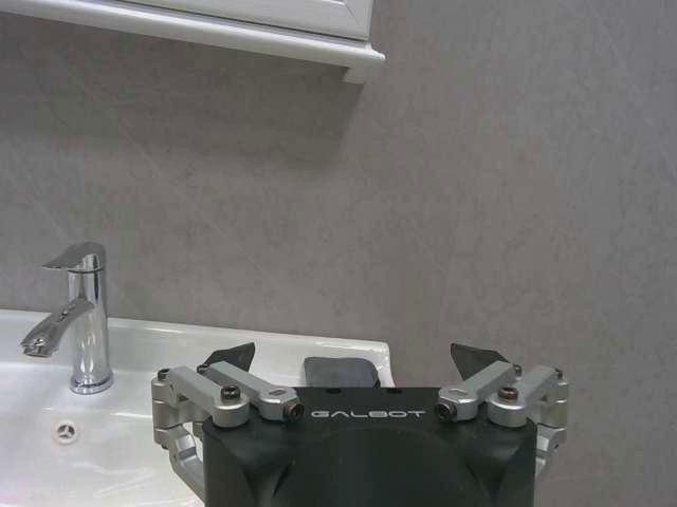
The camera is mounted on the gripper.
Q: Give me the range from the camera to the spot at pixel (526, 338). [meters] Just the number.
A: 0.657
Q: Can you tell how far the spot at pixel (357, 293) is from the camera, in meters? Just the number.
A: 0.613
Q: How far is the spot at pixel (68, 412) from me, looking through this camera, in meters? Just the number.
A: 0.487
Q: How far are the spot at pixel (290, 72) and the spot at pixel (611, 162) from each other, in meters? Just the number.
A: 0.481
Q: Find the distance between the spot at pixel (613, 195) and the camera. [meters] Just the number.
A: 0.611
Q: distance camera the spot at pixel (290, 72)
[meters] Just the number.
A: 0.530
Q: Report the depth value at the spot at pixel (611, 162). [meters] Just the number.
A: 0.598
